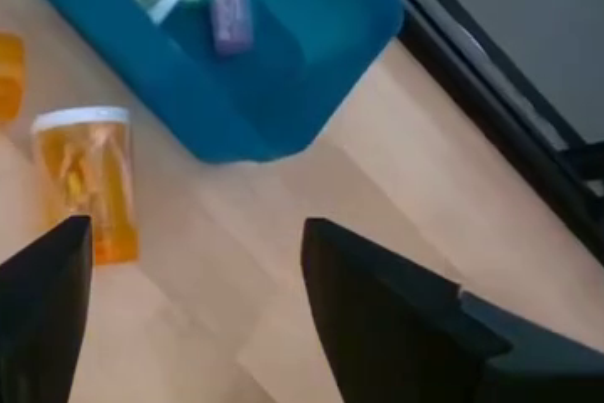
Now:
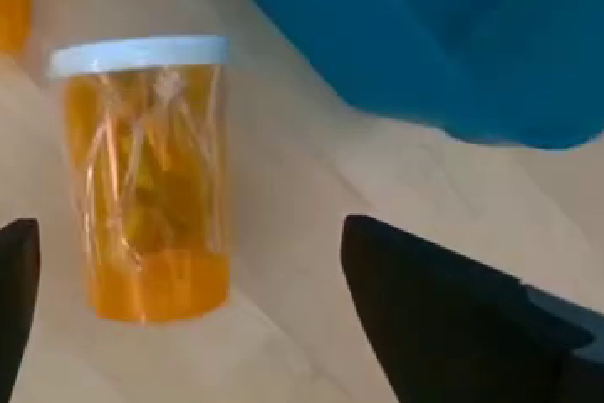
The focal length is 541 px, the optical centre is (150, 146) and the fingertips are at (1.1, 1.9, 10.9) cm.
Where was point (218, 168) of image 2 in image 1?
[131, 181]
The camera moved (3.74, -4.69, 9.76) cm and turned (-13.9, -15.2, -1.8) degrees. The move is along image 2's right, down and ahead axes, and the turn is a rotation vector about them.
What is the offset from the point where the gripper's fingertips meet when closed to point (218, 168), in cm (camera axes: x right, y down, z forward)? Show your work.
Match in image 1: (131, 181)
Lens distortion: small
With the camera's turn undone = (131, 181) rotated by (13.9, 15.2, 1.8) degrees = (279, 49)
Parallax in y = 49 - 168 = -119 px
Pixels from centre = 49 - 146 = -97 px
Depth = (focal length * move down - pixels from centre * move ahead) / parallax = (541 * (-4.69) - (-97) * 9.76) / (-119) = (-2537.29 - (-946.72)) / (-119) = -1590.57 / (-119) = 13.4 cm
Right of the camera = (x - centre x) * depth / focal length = (218 - 150) * 13.4 / 541 = 1.7 cm
Down from the camera = (y - centre y) * depth / focal length = (168 - 146) * 13.4 / 541 = 0.5 cm
Offset = (right, down, depth) - fingertips = (1.7, 0.5, 13.4) - (1.1, 1.9, 10.9) = (0.6, -1.4, 2.5) cm
Is that point where the fingertips would close? no
